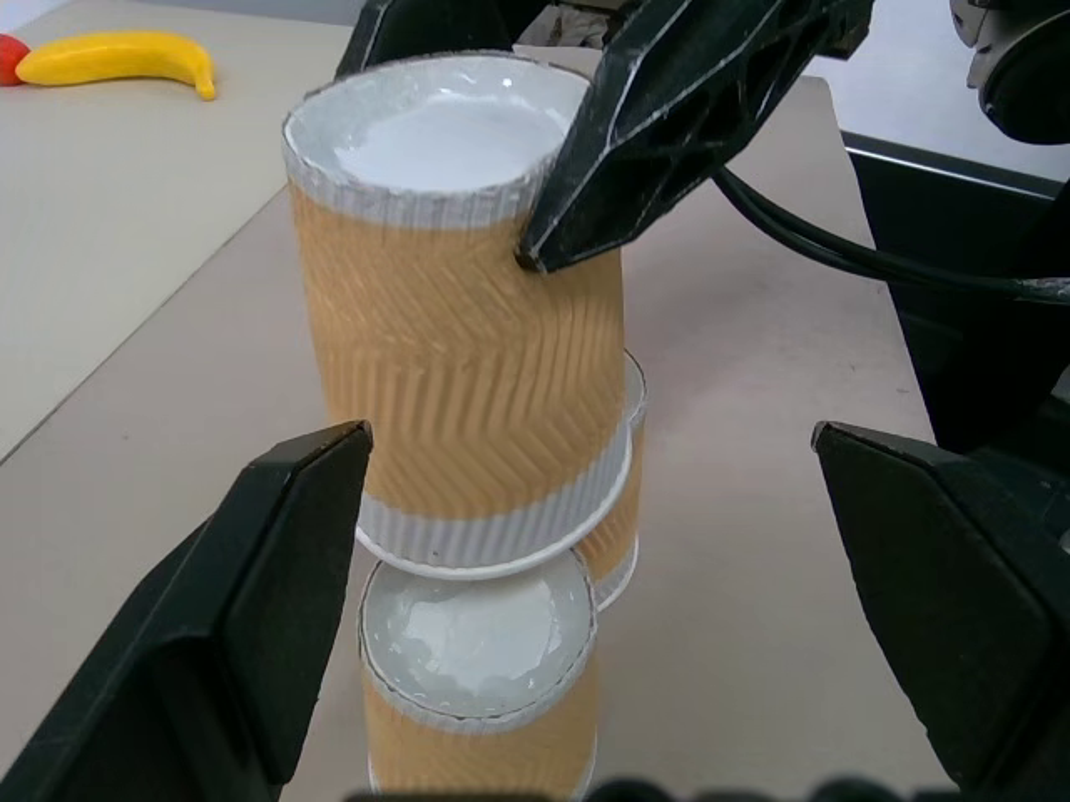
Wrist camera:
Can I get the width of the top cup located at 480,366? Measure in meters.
The top cup located at 480,366: about 0.057m.
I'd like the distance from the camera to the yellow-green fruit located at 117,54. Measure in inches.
Depth: 21.0in.
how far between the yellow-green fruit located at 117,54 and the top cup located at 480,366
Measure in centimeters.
Looks like 61.3cm.
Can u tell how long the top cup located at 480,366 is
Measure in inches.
around 3.8in
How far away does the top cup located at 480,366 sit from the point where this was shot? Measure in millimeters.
Close to 107mm.
